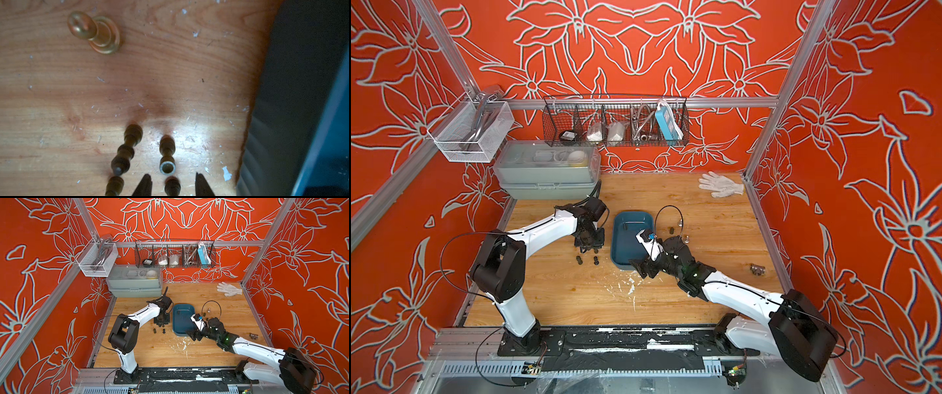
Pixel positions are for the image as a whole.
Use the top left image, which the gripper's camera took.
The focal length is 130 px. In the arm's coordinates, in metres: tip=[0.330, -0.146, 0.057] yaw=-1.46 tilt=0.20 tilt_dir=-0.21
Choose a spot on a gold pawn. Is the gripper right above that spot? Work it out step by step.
Gold pawn: pixel (94, 33)
Spot straight below the gripper: (170, 168)
Gap right in the image: about -0.045 m
Gap up in the image: about 0.095 m
Image right, in the arm's axes = (cos(yaw), sin(yaw)) = (cos(-1.46), sin(-1.46)) = (0.111, -0.994)
Image up, in the arm's axes = (-sin(yaw), cos(yaw)) = (0.994, 0.111)
Move = gap right * image right + gap up * image up = -0.045 * (0.111, -0.994) + 0.095 * (0.994, 0.111) = (0.089, 0.055) m
Goal = tip + move = (0.330, -0.146) + (0.089, 0.055) = (0.419, -0.091) m
Length of the move = sqrt(0.089^2 + 0.055^2) = 0.105 m
Lined up (within 0.02 m)? 0.105 >= 0.02, so no
